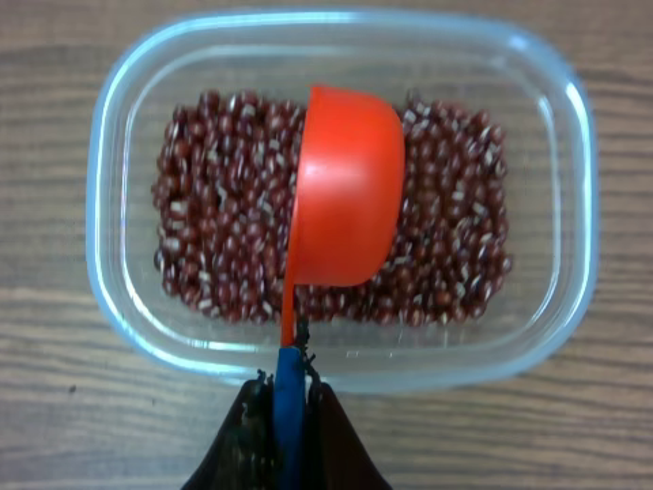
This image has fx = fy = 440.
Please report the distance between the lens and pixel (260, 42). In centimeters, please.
14.1 cm, roughly.
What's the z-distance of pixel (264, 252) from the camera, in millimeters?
Close to 172 mm.
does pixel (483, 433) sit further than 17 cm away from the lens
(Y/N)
Y.
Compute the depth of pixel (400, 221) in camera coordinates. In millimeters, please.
The camera is 179 mm from pixel (400, 221).
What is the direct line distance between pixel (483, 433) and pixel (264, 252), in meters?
approx 0.135 m
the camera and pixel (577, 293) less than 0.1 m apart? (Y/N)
N.
